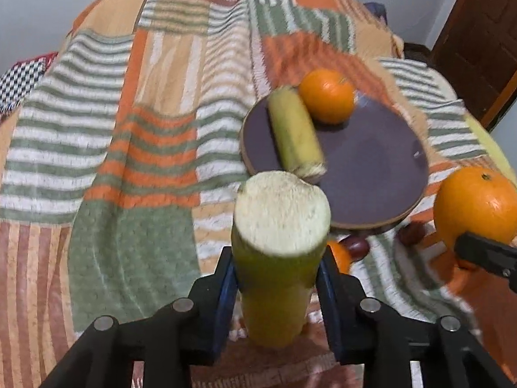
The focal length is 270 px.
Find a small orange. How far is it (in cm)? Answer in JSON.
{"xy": [327, 91], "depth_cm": 26.0}
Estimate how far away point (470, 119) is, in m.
0.405
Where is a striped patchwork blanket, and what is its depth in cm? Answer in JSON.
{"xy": [104, 187], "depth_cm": 18.5}
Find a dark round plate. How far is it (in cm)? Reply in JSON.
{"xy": [374, 181], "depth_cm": 25.5}
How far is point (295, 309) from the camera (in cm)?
10.6
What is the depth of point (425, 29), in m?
1.743
